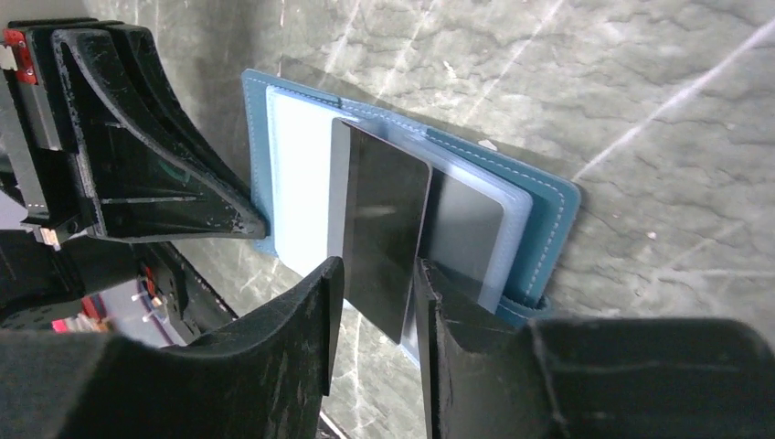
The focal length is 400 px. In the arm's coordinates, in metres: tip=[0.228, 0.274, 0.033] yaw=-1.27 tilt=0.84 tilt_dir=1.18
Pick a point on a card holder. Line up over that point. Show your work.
Card holder: pixel (556, 194)
Where the gripper would land: (399, 256)
Error right in the image ≈ 0.054 m
Error up in the image ≈ 0.035 m
Image right, in the arm's axes = (cos(yaw), sin(yaw)) = (cos(-1.27), sin(-1.27)) = (0.296, -0.955)
Image up, in the arm's axes = (-sin(yaw), cos(yaw)) = (0.955, 0.296)
Move = error right × image right + error up × image up = 0.054 × (0.296, -0.955) + 0.035 × (0.955, 0.296) = (0.049, -0.041) m
Goal = tip + move = (0.228, 0.274) + (0.049, -0.041) = (0.277, 0.233) m
Distance to move = √(0.049² + (-0.041)²) = 0.064 m
Lined up already (within 0.02 m)? 0.064 ≥ 0.02, so no
